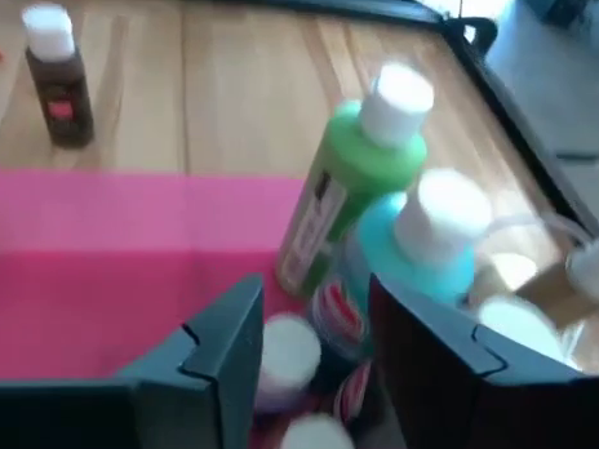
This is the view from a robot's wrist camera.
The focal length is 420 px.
Operator: Depth to pixel (585, 58), please. Answer in cm. Roughly is fine.
Robot: 278
Operator: Which object has the greater depth, the teal bottle @ (411, 270) or the green bottle @ (346, 201)?
Robot: green bottle
Operator: Please determine how far apart the green bottle @ (346, 201) and the teal bottle @ (411, 270) are. Answer in cm. Roughly is fine.
Robot: 6
Operator: Determine whether pixel (66, 96) is positioned at a distance of less than 36 cm from the camera. Return a boolean.
Robot: true
Operator: Guess how far pixel (438, 346) is from the lens. Answer in cm. Roughly is fine.
Robot: 7
